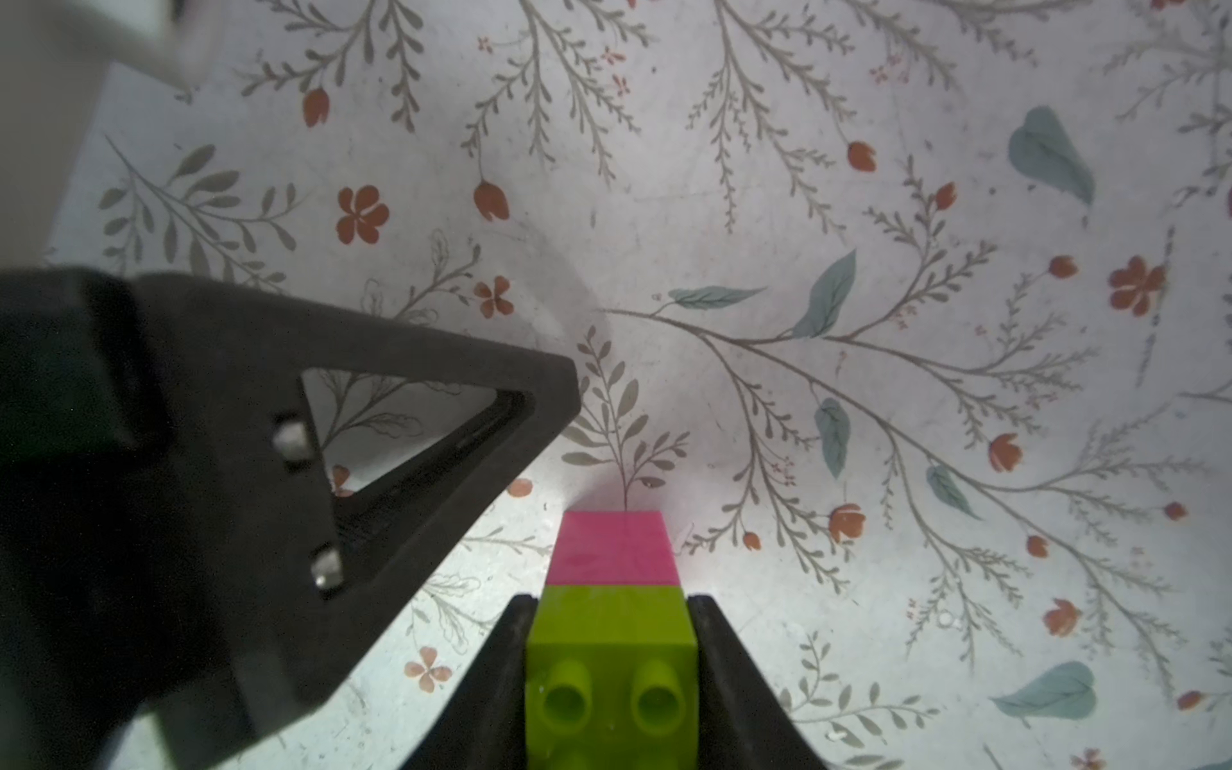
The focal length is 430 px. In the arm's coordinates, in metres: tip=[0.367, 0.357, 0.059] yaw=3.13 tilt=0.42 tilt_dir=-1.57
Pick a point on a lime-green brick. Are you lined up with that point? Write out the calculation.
Lime-green brick: at (611, 640)
Spot straight below the gripper: (614, 622)
Offset right in the picture ≈ 0.000 m
Offset up in the picture ≈ 0.007 m, after correcting for the viewing angle (in raw pixels, the point is below the landing spot)
Picture right, in the arm's axes = (cos(yaw), sin(yaw)) = (cos(3.13), sin(3.13)) = (-1.000, 0.012)
Picture up, in the arm's axes = (-sin(yaw), cos(yaw)) = (-0.012, -1.000)
Move = offset right × picture right + offset up × picture up = 0.000 × (-1.000, 0.012) + 0.007 × (-0.012, -1.000) = (0.000, -0.007) m
Target = tip + move = (0.367, 0.357) + (0.000, -0.007) = (0.367, 0.350) m
Distance to move = √(0.000² + (-0.007)²) = 0.007 m
Lined up (within 0.02 m)? 0.007 < 0.02, so yes
